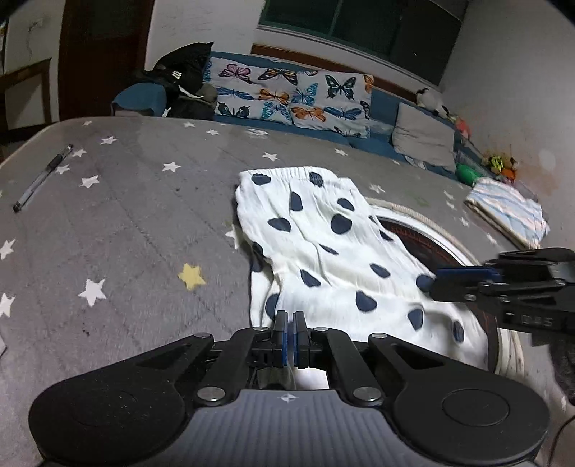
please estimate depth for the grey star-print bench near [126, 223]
19.6 cm.
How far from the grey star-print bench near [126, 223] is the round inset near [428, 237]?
33.5 cm.
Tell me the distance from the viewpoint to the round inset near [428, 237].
30.9 cm.
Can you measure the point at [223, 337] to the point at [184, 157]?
23.6 cm.
